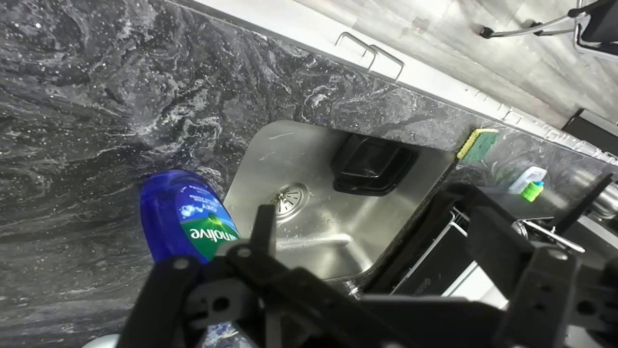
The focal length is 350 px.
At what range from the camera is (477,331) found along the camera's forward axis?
8.5 centimetres

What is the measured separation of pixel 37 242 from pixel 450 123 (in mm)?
635

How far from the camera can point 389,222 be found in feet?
2.985

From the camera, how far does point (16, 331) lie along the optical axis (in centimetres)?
43.6

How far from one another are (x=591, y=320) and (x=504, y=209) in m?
0.701

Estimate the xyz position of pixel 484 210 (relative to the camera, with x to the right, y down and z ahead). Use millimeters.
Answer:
(74, 15, 149)

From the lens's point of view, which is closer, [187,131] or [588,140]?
[187,131]

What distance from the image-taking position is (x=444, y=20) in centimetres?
173.1

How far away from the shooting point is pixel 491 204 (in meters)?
0.749

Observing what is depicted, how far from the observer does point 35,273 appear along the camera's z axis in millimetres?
401

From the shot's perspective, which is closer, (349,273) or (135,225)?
(135,225)

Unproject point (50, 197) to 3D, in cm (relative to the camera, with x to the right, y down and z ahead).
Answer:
(-25.7, 2.1, 35.3)

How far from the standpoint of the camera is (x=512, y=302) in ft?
0.286

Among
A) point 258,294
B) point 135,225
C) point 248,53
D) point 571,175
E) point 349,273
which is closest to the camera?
point 258,294

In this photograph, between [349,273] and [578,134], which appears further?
[578,134]

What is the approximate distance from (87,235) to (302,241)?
557 mm

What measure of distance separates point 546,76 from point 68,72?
3180 millimetres

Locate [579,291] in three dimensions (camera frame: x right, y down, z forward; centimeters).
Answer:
(8.5, 3.6, 11.1)

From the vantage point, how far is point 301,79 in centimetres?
41.7

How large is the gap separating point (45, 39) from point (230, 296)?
273 mm

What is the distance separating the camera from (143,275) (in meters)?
0.492

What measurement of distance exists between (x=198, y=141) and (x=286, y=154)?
30.8 cm

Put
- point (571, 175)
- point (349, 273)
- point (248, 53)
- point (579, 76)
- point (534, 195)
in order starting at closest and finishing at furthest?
point (248, 53)
point (349, 273)
point (534, 195)
point (571, 175)
point (579, 76)
